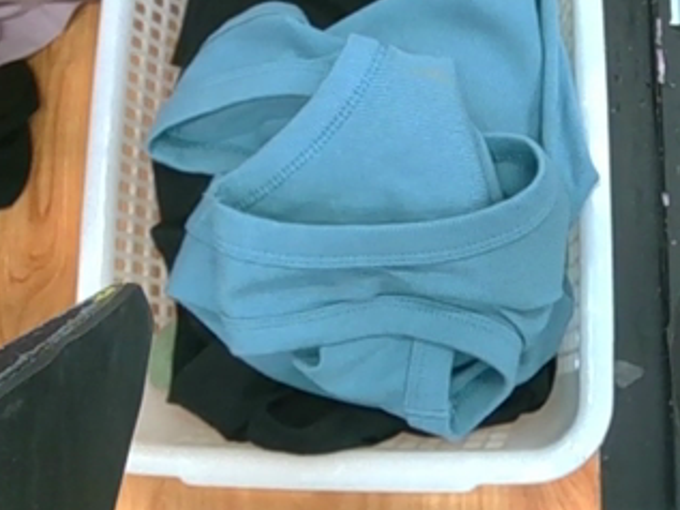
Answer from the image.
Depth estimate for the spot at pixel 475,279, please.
392 millimeters
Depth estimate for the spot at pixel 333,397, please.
423 millimeters
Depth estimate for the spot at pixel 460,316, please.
407 millimeters
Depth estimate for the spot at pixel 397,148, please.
384 millimeters
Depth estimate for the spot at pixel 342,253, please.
380 millimeters
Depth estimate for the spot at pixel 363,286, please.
397 millimeters
